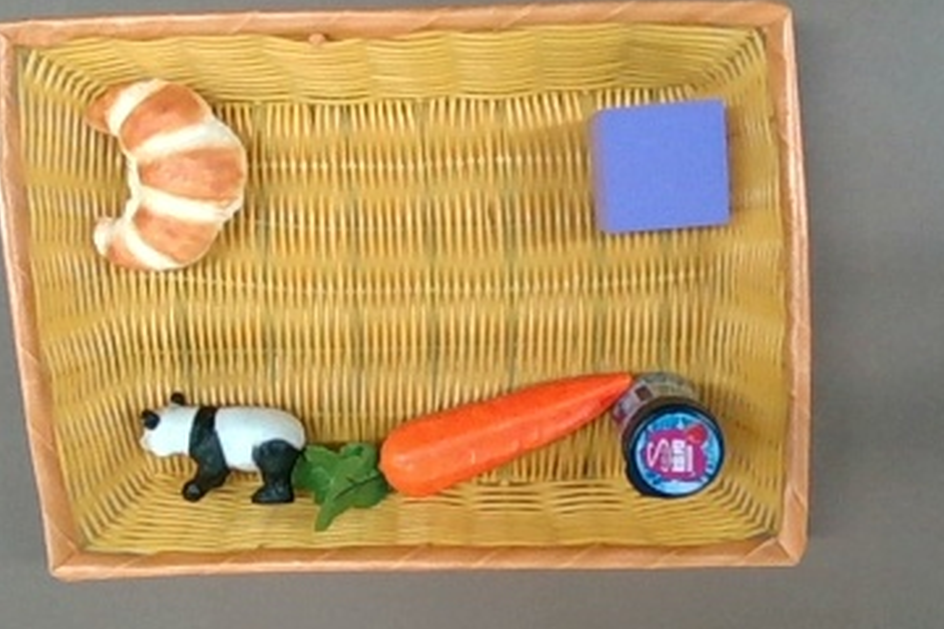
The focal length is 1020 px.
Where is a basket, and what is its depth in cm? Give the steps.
Position in the image: (415, 263)
Opposite edges: (10, 303), (807, 280)
Size in pixels = sqrt((807 - 10)**2 + (303 - 280)**2) = 797 px
Real size ~ 39.7 cm
Distance = focal length * real size / size in pixels = 1020 * 39.7 / 797 = 50.8 cm
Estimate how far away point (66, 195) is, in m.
0.533
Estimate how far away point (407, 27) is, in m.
0.493
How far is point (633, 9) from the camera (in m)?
0.487
